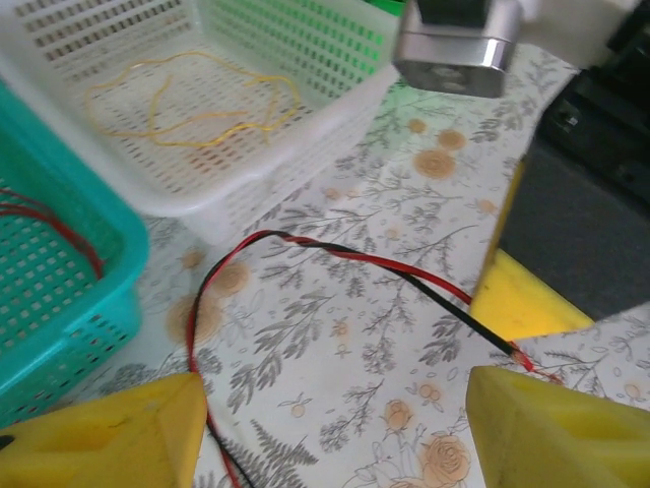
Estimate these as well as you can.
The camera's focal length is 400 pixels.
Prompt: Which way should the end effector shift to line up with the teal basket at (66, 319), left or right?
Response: left

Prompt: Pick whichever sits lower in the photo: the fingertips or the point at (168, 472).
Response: the point at (168, 472)

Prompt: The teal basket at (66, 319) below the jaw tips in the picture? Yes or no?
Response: no

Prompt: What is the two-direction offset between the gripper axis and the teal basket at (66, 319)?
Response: 126 millimeters left; 41 millimeters down

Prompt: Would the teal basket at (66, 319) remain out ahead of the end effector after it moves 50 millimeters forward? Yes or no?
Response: yes

